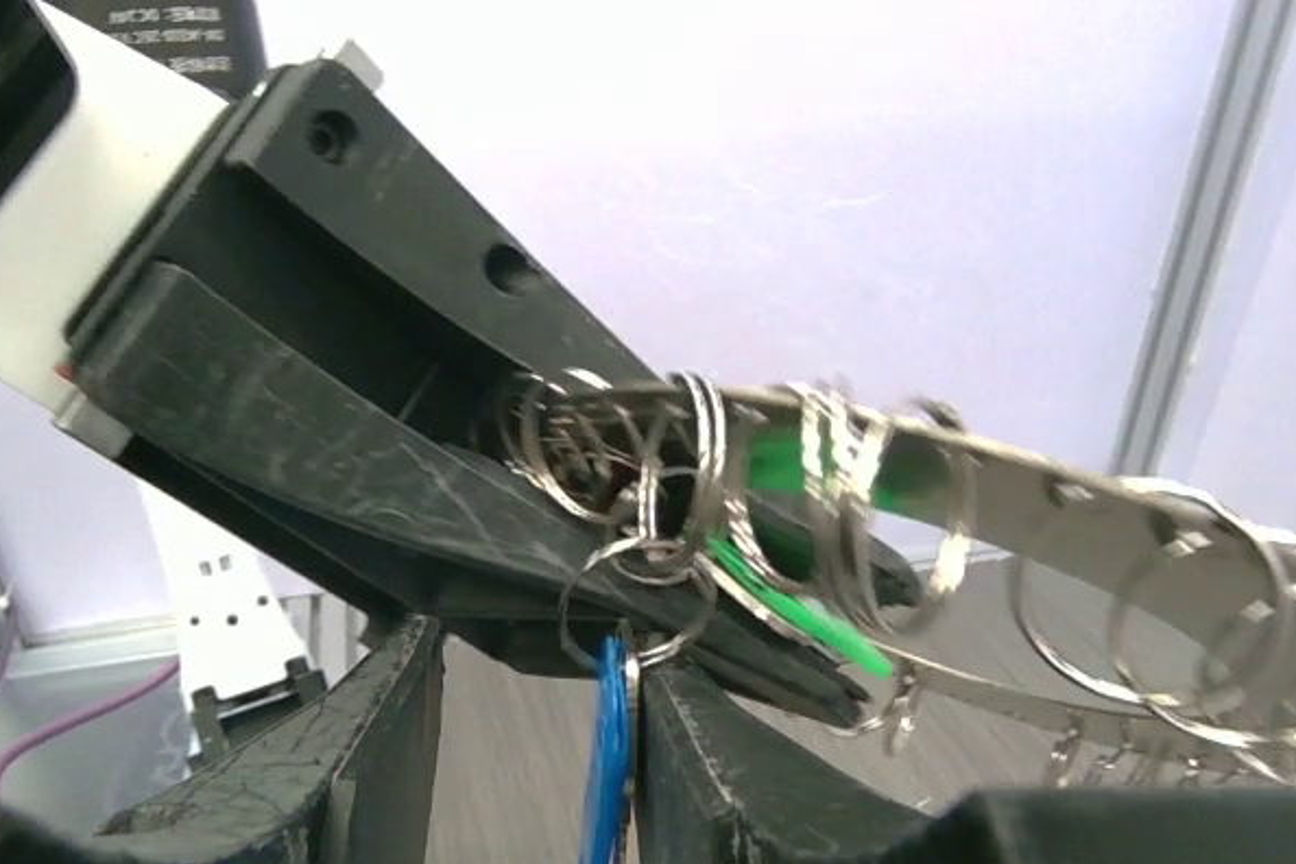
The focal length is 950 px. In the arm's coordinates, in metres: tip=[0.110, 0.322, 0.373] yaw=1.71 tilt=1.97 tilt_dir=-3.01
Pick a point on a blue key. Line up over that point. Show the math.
Blue key: at (607, 773)
Spot straight below the gripper: (530, 649)
Offset right in the image ≈ 0.011 m
Offset up in the image ≈ -0.025 m
Image right, in the arm's axes = (cos(yaw), sin(yaw)) = (cos(1.71), sin(1.71)) = (-0.139, 0.990)
Image up, in the arm's axes = (-sin(yaw), cos(yaw)) = (-0.990, -0.139)
Move = offset right × image right + offset up × image up = 0.011 × (-0.139, 0.990) + (-0.025) × (-0.990, -0.139) = (0.023, 0.014) m
Target = tip + move = (0.110, 0.322) + (0.023, 0.014) = (0.133, 0.336) m
Distance to move = √(0.023² + 0.014²) = 0.027 m
Lined up before moving (within 0.02 m)? 0.027 ≥ 0.02, so no
